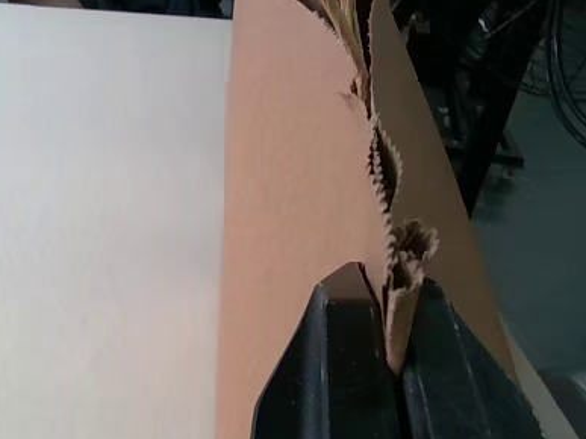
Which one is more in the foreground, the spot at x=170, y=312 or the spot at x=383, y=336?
the spot at x=383, y=336
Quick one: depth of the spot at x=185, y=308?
280 mm
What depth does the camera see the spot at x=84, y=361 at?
249 mm
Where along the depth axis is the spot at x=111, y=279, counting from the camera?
290 mm
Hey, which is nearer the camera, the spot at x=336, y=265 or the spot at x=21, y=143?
the spot at x=336, y=265
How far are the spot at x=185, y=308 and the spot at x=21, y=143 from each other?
190 mm
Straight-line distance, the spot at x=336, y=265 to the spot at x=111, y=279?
219 mm
